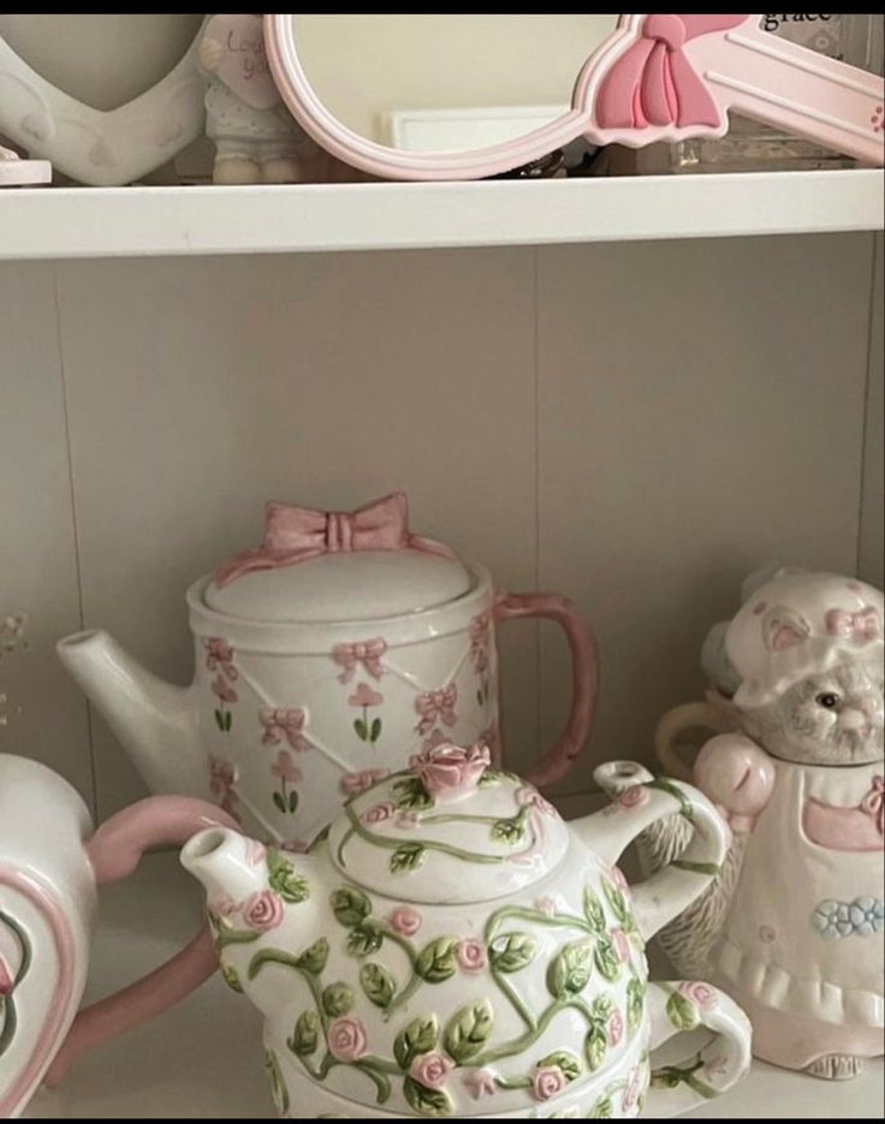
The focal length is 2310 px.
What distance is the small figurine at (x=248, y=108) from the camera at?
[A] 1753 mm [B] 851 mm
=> B
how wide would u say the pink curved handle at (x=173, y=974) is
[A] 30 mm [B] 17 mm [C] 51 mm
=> C
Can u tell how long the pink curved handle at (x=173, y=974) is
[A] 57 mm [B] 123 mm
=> B
